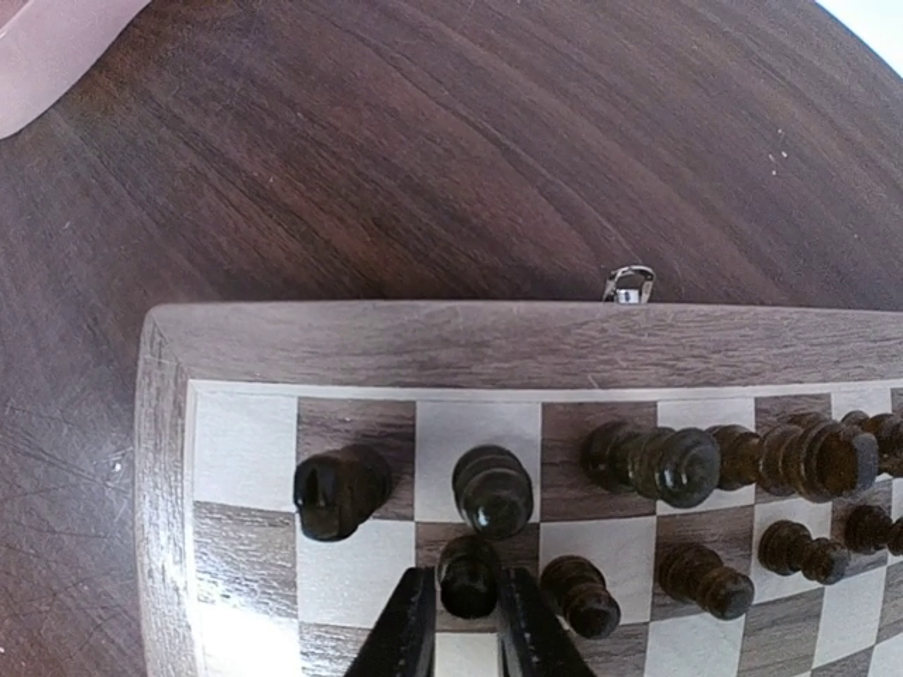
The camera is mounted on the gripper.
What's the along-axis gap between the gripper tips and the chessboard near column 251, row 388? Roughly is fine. Around 0.04 meters
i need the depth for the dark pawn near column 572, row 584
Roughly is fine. Around 0.09 meters
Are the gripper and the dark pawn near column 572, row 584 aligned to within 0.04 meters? Yes
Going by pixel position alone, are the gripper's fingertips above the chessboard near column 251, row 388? No
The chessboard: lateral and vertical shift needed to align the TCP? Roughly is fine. Left 0.06 meters / up 0.03 meters
